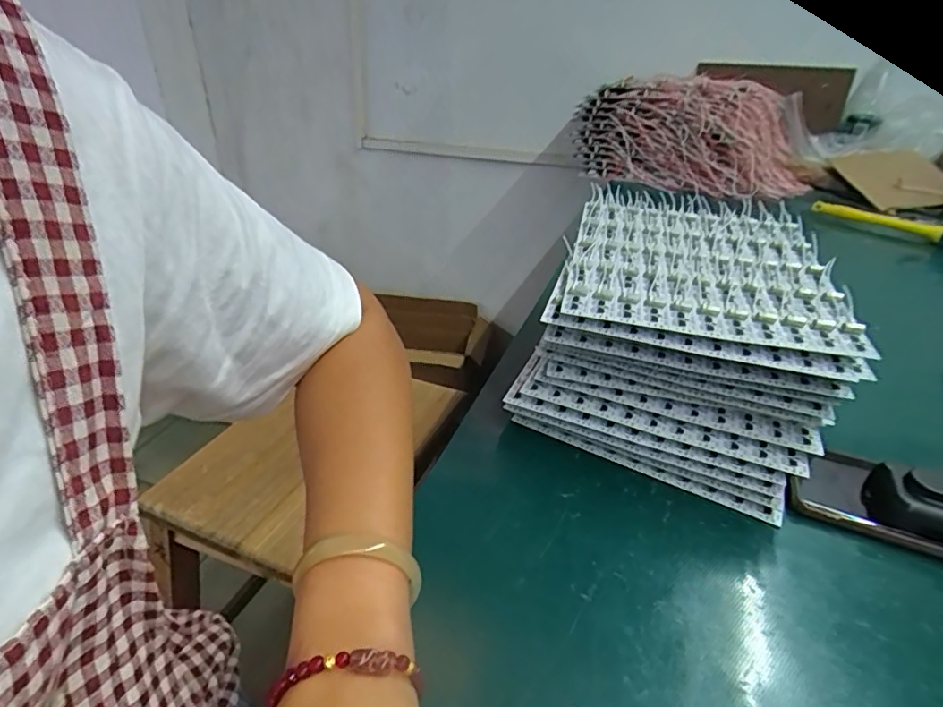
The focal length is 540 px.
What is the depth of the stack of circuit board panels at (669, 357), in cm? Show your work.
Edges: (566, 255), (876, 380)
Physical size ≈ 29.2 cm
Apparent size = sqrt((876 - 566)^2 + (380 - 255)^2) = 334 px
Depth = focal length * physical size / apparent size = 540 * 29.2 / 334 = 47.2 cm
